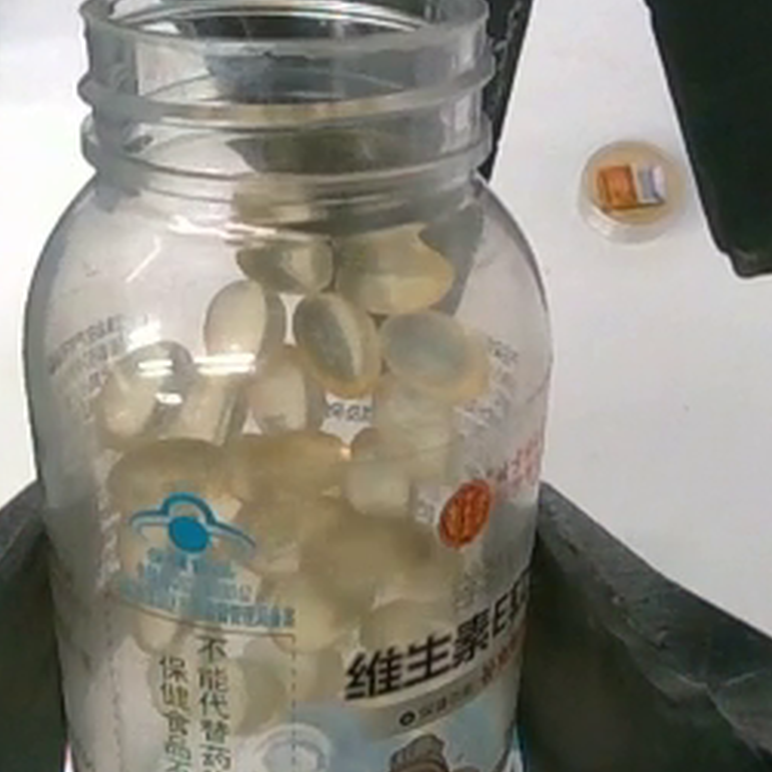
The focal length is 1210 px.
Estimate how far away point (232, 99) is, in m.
0.100
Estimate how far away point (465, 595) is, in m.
0.114
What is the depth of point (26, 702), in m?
0.110
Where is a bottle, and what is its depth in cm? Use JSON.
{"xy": [287, 339], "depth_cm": 10.8}
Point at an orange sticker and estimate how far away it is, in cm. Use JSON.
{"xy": [465, 509], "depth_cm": 11.4}
